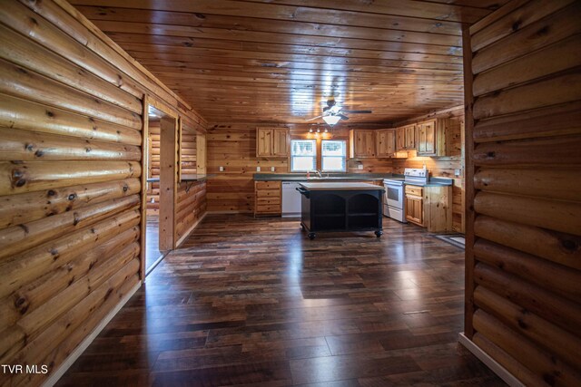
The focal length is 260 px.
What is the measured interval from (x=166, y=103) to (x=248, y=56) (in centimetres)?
167

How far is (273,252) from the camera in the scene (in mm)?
3896

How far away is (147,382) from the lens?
155cm

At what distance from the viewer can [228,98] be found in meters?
4.45

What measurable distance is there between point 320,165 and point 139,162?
204 inches

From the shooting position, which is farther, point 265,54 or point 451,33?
point 265,54

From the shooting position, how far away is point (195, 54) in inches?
106

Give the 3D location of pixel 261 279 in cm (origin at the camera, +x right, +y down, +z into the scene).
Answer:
(-32, 97, 295)

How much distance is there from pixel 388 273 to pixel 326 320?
1.29m

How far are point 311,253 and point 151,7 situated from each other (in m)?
3.26

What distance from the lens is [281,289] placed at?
2.71 m

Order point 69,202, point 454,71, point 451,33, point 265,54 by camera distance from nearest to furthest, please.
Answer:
point 69,202, point 451,33, point 265,54, point 454,71

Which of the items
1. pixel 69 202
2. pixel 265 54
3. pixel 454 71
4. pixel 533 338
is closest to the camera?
pixel 533 338

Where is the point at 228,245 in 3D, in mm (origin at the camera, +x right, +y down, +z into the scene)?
(-1013, 843, 4258)

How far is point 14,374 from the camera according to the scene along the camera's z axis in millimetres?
1274

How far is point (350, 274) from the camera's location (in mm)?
3086

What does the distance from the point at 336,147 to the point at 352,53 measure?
4.69 meters

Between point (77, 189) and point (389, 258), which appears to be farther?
point (389, 258)

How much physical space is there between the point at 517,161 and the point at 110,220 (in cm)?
290

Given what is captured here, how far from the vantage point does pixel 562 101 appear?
1.26 m

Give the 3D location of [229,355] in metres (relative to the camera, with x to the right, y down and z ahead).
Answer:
(-0.41, 1.10, 1.76)

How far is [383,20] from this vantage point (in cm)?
202

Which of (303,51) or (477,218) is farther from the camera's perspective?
(303,51)
